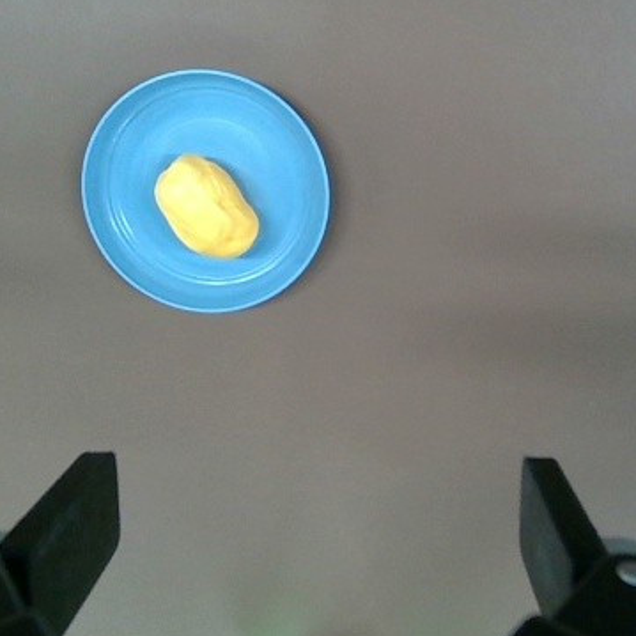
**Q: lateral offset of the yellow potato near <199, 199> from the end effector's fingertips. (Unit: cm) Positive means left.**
11.6

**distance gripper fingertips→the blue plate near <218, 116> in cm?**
42.6

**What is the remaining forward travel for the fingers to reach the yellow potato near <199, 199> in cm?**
36.2

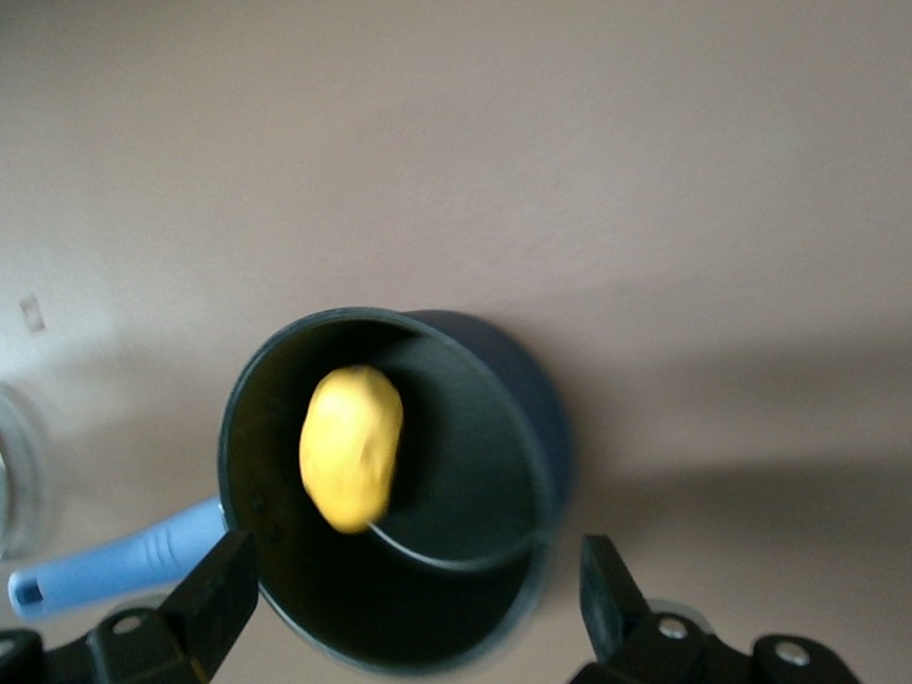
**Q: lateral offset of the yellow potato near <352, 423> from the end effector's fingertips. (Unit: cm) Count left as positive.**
4.3

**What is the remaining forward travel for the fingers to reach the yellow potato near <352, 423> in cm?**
12.4

